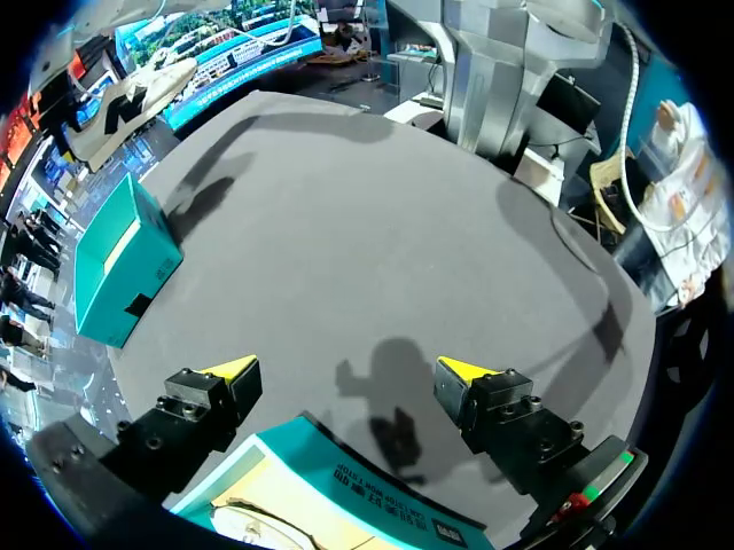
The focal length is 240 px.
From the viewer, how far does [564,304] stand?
314mm

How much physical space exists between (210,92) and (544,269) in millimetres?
2548

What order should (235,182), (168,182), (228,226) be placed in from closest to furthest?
1. (228,226)
2. (235,182)
3. (168,182)

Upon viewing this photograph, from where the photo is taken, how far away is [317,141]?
0.532 meters

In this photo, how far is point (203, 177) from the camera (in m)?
0.538

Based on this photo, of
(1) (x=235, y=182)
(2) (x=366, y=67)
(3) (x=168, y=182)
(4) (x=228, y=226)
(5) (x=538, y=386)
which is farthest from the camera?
(2) (x=366, y=67)

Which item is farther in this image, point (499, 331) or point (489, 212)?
point (489, 212)

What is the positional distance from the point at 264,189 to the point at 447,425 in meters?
0.553

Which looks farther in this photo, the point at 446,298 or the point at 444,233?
the point at 444,233

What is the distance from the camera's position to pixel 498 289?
0.342m

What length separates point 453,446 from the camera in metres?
0.255

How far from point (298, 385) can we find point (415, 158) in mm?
487

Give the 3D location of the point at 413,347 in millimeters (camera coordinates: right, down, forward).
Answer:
(77, 105, 323)

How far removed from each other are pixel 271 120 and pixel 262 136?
0.093 metres

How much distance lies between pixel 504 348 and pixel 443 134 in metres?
0.910

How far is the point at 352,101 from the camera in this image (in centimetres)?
205.9

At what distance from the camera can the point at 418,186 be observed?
17.34 inches

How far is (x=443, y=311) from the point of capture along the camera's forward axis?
0.340 m

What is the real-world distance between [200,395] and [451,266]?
37.0 cm

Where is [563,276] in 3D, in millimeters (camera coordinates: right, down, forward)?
(386, 7, 334)

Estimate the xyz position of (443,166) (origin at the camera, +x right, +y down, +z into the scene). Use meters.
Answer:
(0.181, -0.226, 0.459)

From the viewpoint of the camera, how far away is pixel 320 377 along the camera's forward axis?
31.6 cm

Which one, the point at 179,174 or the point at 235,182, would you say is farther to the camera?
the point at 179,174
